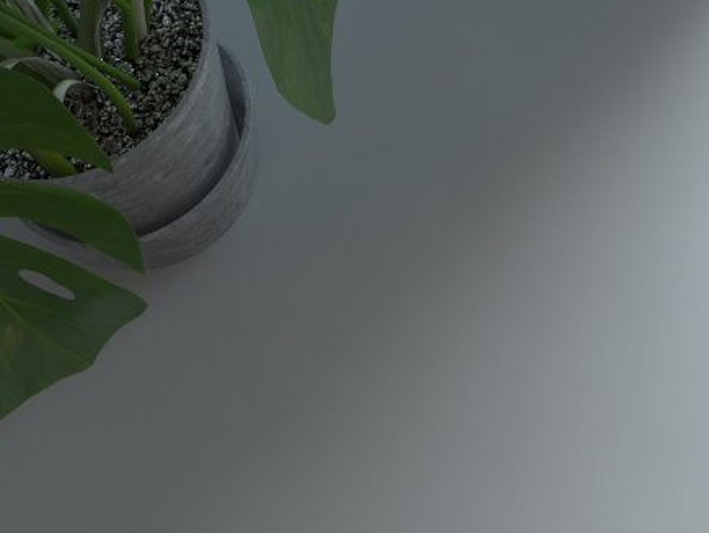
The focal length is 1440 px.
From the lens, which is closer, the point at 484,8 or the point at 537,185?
the point at 537,185

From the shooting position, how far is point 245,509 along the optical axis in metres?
1.57

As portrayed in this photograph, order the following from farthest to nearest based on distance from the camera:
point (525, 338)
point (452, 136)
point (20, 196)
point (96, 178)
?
point (452, 136) > point (525, 338) > point (96, 178) > point (20, 196)

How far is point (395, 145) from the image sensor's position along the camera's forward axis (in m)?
1.70

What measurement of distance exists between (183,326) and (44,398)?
0.56ft

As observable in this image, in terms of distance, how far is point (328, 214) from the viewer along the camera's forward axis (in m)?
1.68

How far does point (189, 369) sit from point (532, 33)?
1.84 ft

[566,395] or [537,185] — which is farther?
[537,185]

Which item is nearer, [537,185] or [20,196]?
[20,196]

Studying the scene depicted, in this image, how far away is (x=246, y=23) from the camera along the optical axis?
1812 millimetres

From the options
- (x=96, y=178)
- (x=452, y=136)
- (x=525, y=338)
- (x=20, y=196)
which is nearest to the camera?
(x=20, y=196)

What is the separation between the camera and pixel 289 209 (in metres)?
1.70

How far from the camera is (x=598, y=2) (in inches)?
67.4

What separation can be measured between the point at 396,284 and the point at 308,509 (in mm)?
259

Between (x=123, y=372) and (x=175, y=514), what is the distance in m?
0.18

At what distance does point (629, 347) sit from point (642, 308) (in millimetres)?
46

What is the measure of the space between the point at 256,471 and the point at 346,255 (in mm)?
257

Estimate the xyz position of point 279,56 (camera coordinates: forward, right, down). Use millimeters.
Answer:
(1080, -57, -158)

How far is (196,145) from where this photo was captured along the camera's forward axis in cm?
153

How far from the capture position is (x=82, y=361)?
0.96 metres

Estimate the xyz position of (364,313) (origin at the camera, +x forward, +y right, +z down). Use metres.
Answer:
(1.63, 0.01, 0.05)

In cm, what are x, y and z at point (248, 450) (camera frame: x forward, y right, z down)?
(159, -11, 19)

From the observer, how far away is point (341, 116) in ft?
5.67
